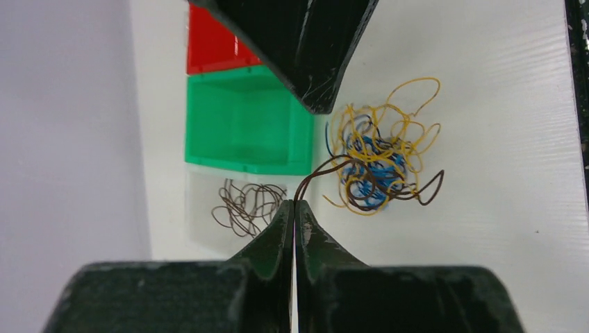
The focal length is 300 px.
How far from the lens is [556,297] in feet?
0.81

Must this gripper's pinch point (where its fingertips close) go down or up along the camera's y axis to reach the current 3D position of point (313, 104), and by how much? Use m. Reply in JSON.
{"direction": "up", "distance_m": 0.050}

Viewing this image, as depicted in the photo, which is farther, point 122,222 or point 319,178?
point 122,222

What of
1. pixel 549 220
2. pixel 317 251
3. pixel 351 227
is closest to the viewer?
pixel 317 251

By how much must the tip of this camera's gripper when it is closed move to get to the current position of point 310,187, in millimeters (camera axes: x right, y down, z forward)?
(17, 8, 240)

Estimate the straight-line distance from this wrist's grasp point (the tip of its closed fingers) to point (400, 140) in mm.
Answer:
206

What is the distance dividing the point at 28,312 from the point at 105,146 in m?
0.32

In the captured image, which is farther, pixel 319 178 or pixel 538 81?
pixel 319 178

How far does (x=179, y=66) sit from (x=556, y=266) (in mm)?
599

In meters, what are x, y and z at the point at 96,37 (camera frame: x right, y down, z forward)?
(-0.429, -0.277, 0.629)

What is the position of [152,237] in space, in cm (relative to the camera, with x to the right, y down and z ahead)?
(-31.7, 15.2, 64.5)

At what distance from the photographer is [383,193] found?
0.33 metres

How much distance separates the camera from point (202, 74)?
0.39m

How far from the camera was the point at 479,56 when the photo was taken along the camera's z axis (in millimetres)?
272

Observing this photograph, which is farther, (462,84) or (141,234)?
(141,234)

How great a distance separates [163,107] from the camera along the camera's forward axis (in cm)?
59.5

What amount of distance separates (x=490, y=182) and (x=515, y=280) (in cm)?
8.9

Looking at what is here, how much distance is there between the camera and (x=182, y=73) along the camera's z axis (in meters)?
0.55

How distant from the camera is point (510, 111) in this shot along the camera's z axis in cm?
26.0

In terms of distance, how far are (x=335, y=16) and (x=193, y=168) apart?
0.34 m

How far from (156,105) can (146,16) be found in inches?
7.49

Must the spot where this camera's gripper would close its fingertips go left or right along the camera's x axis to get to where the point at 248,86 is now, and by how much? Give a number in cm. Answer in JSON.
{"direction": "left", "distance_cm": 6.7}

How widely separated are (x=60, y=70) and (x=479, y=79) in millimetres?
703

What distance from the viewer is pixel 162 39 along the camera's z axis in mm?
588

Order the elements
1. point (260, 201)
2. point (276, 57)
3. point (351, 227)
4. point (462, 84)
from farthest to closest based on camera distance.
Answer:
point (260, 201)
point (351, 227)
point (462, 84)
point (276, 57)

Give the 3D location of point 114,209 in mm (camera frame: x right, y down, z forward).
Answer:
(-387, 89, 622)

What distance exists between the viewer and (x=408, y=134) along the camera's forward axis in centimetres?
31.3
